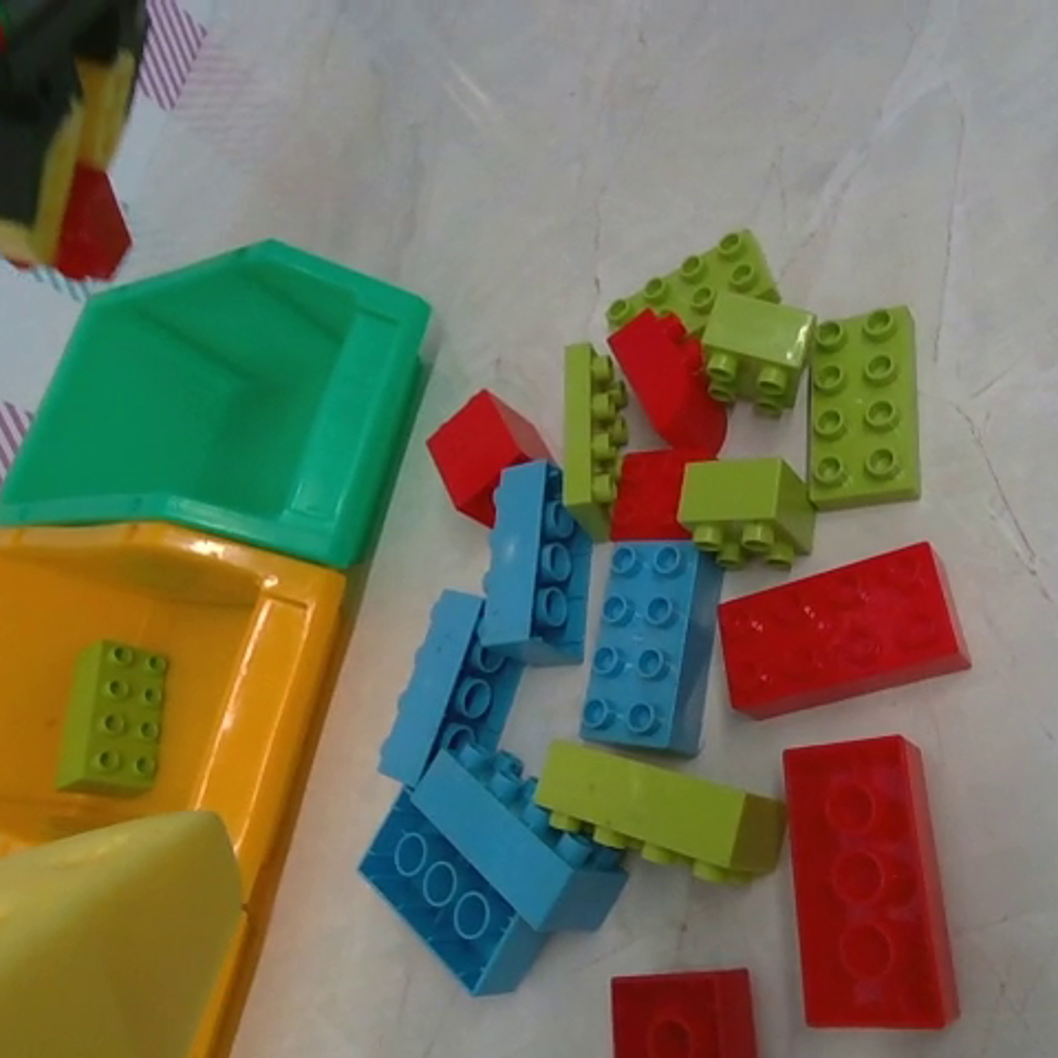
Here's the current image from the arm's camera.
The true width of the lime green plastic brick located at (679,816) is 1 in.
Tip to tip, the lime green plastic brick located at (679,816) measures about 3 in.
